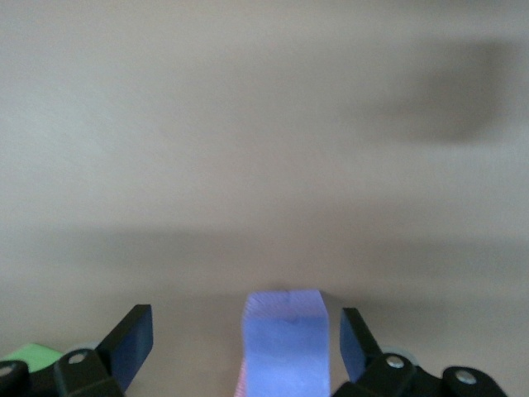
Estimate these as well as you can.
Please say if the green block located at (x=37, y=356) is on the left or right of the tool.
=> Left
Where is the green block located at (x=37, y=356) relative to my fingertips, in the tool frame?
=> 19.0 cm left, 8.2 cm down, 10.6 cm forward
